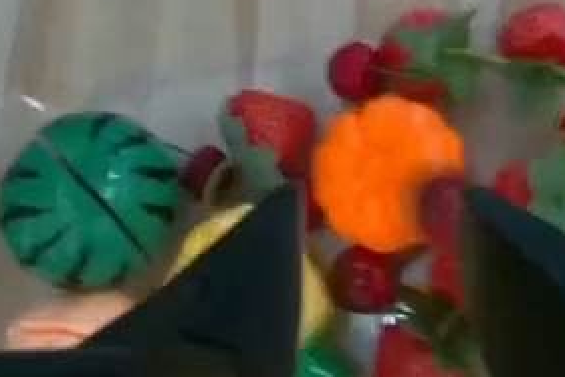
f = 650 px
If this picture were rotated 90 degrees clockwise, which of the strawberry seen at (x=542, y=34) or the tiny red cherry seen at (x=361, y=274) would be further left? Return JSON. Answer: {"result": "the tiny red cherry"}
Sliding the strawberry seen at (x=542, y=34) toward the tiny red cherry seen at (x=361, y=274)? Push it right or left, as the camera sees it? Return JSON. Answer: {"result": "left"}
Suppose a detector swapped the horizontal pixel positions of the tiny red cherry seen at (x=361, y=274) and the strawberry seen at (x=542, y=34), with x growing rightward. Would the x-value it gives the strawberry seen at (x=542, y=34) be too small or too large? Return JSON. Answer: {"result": "too small"}
